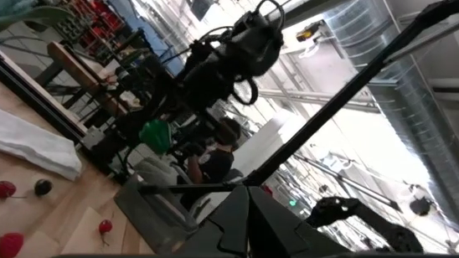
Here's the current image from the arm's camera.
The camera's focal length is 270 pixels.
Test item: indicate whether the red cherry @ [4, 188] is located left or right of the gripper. Left.
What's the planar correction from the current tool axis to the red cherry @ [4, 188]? Left by 31.6 centimeters / down by 11.6 centimeters.
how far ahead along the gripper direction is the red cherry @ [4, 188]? Approx. 23.1 centimeters.
